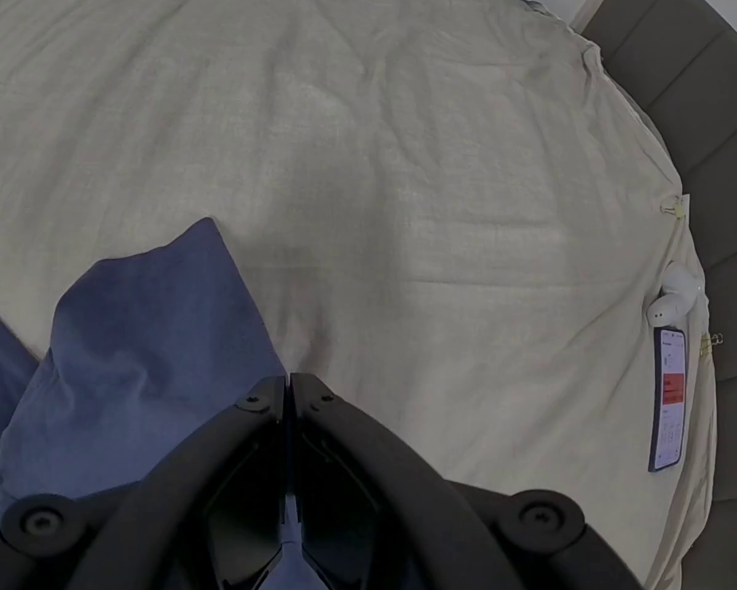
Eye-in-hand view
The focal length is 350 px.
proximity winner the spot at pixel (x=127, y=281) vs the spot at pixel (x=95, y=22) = The spot at pixel (x=127, y=281).
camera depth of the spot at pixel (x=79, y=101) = 0.19 metres.
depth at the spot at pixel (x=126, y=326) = 0.17 metres.
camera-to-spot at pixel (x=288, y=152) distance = 0.24 metres.
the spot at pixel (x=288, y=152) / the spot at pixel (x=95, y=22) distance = 0.30 metres.
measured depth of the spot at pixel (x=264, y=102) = 0.25 metres.
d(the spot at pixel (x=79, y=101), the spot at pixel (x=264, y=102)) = 0.17 metres.
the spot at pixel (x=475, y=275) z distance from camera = 0.26 metres.
